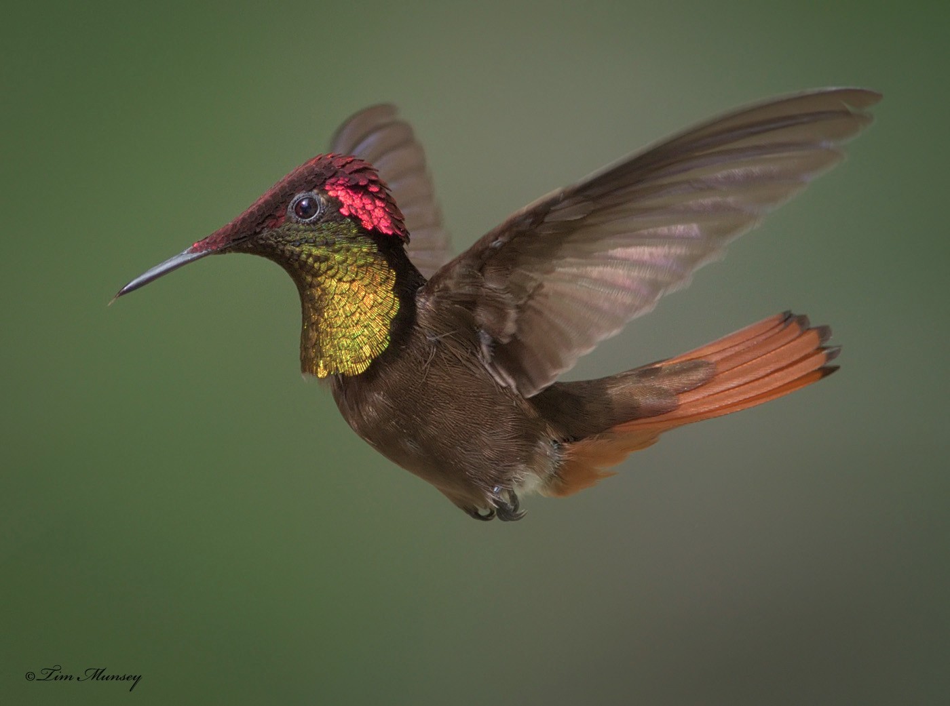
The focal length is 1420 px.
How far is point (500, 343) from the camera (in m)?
0.159
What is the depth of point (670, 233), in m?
0.146
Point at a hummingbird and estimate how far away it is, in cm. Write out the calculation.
Position in the image: (532, 298)
Edges: (121, 292), (868, 121)
Size in pixels = sqrt((868 - 121)**2 + (292 - 121)**2) = 766 px
Actual size ~ 8.3 cm
Depth = focal length * actual size / size in pixels = 1420 * 8.3 / 766 = 15.4 cm
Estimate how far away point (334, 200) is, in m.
0.150
